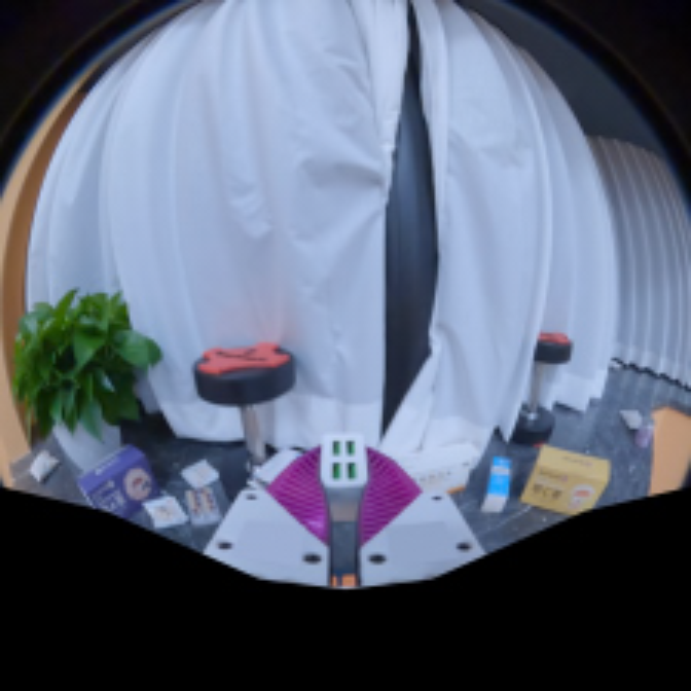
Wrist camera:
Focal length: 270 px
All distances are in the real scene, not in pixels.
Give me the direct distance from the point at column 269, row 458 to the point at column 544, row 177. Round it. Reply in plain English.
Roughly 77 cm.

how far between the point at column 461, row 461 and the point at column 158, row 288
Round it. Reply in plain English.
It's about 61 cm.

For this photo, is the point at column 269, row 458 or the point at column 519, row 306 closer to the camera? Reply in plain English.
That would be the point at column 519, row 306.

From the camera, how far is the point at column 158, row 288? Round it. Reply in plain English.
Looks like 38 cm.

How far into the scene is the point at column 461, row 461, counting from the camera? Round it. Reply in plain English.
Approximately 41 cm.

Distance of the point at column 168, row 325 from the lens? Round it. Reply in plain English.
Looks like 41 cm.

